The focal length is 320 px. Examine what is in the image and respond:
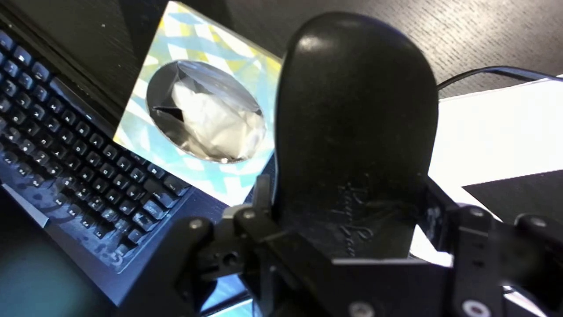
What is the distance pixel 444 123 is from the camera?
346 millimetres

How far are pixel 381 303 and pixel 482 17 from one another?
349mm

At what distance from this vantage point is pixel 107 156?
0.361 m

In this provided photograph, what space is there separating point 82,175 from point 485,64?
1.476ft

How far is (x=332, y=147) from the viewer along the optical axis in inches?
5.30

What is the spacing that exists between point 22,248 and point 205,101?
0.247m

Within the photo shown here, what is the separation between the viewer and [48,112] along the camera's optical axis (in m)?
0.357

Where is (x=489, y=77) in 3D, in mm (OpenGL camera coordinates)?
(212, 84, -332)

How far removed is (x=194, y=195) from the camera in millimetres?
399

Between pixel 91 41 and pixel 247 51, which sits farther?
pixel 91 41

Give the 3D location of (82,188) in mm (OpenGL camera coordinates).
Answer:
(-228, -33, -366)

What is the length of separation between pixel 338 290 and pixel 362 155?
0.072m

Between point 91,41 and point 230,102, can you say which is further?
point 91,41

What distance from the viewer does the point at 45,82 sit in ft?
1.148

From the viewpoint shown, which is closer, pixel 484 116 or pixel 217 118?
pixel 217 118

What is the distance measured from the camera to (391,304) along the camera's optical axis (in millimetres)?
81

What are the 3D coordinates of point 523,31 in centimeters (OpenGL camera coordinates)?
(23.7, 12.7, -31.9)

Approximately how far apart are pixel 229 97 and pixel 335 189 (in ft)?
0.438

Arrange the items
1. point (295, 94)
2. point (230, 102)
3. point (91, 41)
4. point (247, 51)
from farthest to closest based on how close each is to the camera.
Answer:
1. point (91, 41)
2. point (230, 102)
3. point (247, 51)
4. point (295, 94)

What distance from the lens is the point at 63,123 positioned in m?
0.360

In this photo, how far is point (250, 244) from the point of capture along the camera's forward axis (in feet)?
0.341

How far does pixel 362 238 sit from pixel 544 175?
0.319m

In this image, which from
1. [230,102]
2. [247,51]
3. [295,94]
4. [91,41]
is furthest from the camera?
[91,41]
